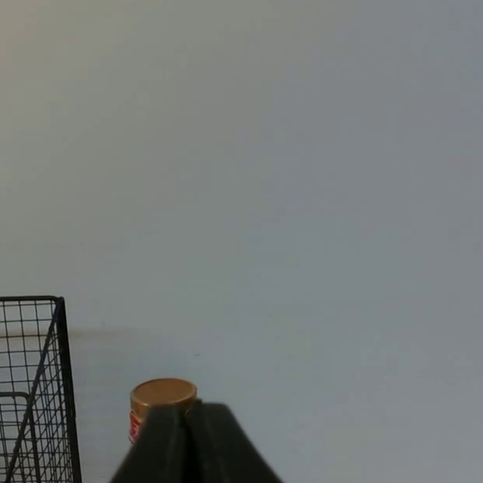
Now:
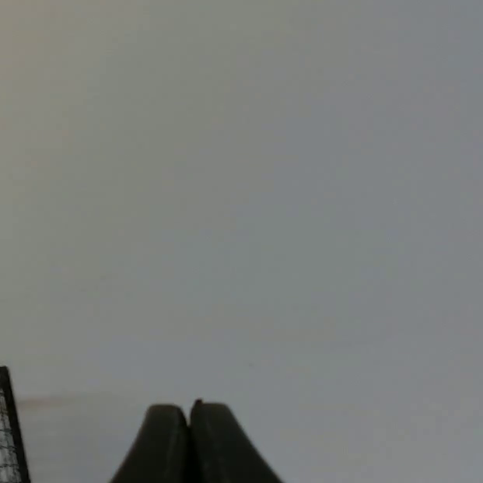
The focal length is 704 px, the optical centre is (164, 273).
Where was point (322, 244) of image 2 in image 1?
[344, 217]
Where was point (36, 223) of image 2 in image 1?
[100, 178]
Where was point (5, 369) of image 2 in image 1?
[61, 300]
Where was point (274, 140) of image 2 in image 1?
[311, 123]
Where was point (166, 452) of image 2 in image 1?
on the gripper
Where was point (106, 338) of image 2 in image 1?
[150, 282]
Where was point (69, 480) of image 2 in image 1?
[106, 402]
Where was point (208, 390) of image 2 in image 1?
[233, 335]
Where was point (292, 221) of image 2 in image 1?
[320, 194]
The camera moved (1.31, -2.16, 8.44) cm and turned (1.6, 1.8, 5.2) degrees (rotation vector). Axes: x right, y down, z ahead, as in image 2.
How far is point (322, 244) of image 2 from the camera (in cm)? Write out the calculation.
Same point in image 1: (344, 217)
Lens distortion: small
With the camera's turn undone = (344, 217) rotated by (-1.6, -1.8, -5.2) degrees = (315, 222)
Shift in y = 222 - 244 = -22 px
Pixels from centre = 222 - 273 = -51 px
Depth = (focal length · move down - pixels from centre · move ahead) / shift = (704 · (-2.16) - (-51) · 8.44) / (-22) = (-1520.64 - (-430.44)) / (-22) = -1090.2 / (-22) = 49.6 cm
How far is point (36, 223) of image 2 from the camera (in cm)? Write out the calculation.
Same point in image 1: (100, 178)
Lens distortion: small
With the camera's turn undone = (100, 178) rotated by (-1.6, -1.8, -5.2) degrees = (70, 205)
Shift in x = 70 - 36 = 34 px
Pixels from centre = 70 - 164 = -94 px
Depth = (focal length · move right - pixels from centre · move ahead) / shift = (704 · 1.31 - (-94) · 8.44) / 34 = (922.24 - (-793.36)) / 34 = 1715.6 / 34 = 50.5 cm
